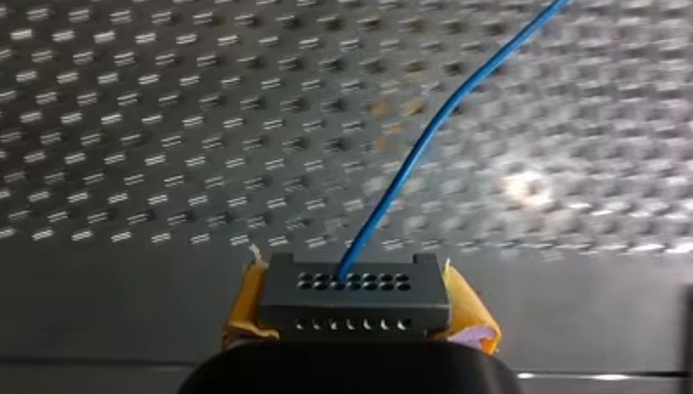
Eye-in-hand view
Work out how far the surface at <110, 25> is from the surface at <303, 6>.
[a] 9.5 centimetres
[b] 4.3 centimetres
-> a
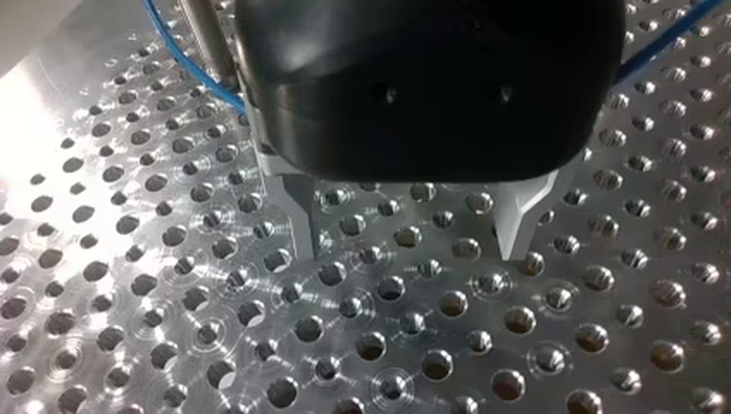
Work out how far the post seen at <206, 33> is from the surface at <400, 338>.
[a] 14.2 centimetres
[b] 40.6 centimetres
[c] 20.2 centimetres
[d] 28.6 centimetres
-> a
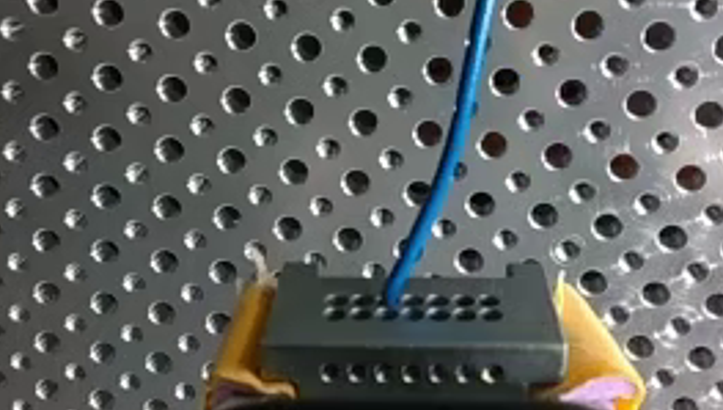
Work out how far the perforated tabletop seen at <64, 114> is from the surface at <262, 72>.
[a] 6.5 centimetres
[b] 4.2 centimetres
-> a
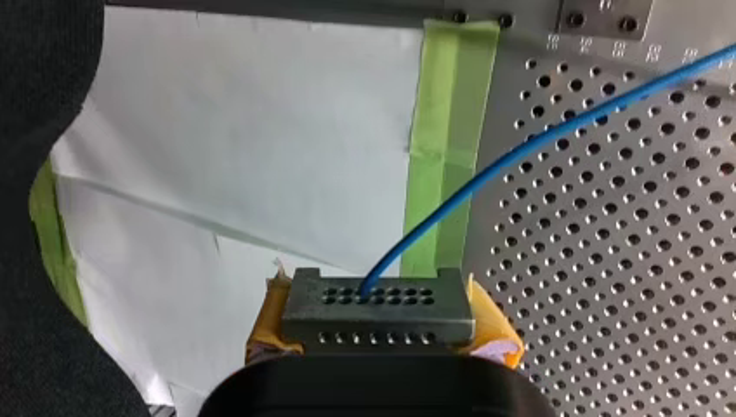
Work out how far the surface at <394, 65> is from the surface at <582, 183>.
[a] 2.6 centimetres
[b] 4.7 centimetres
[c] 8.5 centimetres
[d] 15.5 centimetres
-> d
